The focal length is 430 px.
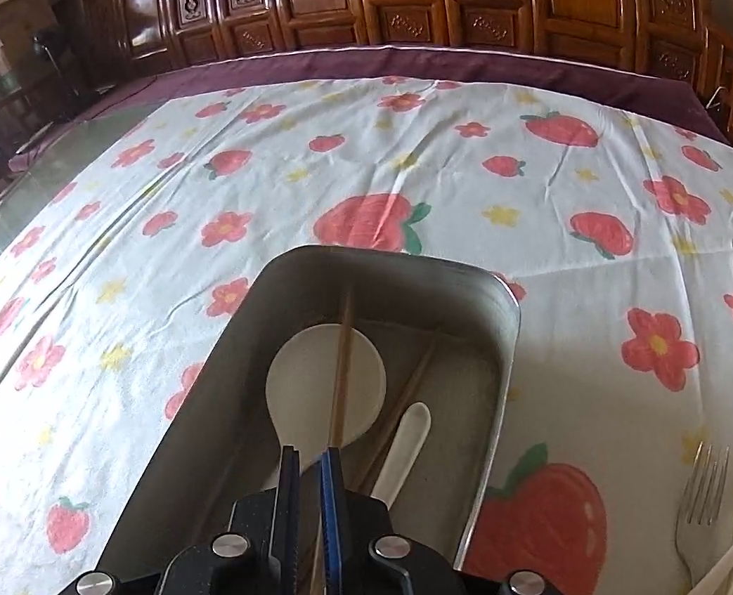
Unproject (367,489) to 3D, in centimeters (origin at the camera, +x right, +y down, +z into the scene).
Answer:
(0.2, 8.4, 17.9)

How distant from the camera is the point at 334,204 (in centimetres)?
33.1

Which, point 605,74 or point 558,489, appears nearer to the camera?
point 558,489

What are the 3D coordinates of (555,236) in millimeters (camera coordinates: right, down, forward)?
(132, -45, 280)

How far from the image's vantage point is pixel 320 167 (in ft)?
1.22

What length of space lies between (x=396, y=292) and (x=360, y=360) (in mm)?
39

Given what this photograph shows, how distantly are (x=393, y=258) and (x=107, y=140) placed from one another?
610 millimetres

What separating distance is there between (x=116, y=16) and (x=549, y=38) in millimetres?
1504

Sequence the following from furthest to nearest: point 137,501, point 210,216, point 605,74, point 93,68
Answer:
point 93,68
point 605,74
point 210,216
point 137,501

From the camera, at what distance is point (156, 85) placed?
1.17 m

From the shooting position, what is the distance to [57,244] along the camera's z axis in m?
0.38

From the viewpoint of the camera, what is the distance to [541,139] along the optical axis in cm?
37.3

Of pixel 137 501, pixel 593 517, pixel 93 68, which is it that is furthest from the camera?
pixel 93 68

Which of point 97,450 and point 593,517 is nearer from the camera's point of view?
point 593,517

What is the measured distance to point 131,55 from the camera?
4.332 feet

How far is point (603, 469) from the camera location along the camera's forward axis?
0.17 metres

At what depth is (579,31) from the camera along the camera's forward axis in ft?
2.71

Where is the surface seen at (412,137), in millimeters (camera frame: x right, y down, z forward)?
(46, -153, 392)

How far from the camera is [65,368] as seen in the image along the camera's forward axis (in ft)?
0.84

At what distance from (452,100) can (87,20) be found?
68.53 inches

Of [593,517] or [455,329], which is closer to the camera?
[593,517]

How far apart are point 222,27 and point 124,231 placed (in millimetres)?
1166
